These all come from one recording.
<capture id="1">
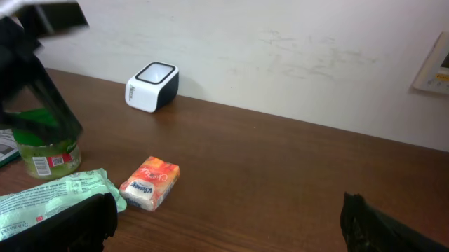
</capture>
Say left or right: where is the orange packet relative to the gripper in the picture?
Left
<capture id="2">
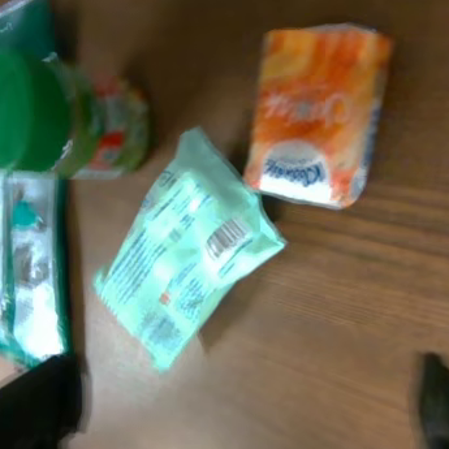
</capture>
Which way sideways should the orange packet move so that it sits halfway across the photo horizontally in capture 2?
Left
